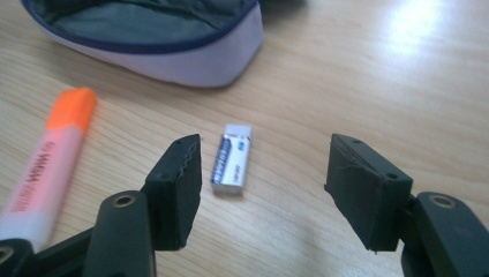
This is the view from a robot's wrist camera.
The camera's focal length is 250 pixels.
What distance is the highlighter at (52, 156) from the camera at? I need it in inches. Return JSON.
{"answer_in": 5.9}
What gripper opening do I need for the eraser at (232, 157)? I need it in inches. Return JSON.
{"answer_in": 0.7}
